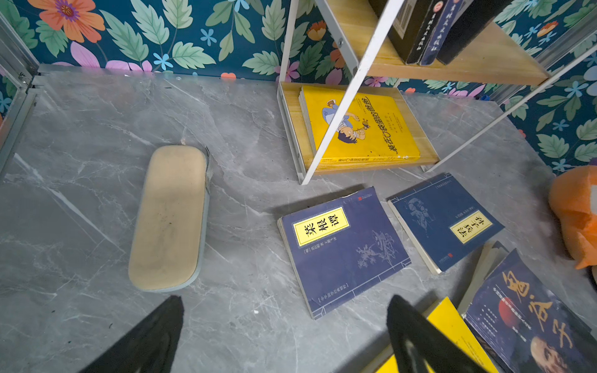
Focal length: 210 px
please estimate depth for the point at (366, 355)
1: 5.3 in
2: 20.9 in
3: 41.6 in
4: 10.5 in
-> 4
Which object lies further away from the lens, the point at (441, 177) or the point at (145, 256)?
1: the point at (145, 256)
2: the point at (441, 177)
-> 2
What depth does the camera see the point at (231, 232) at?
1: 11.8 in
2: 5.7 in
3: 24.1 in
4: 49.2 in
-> 1
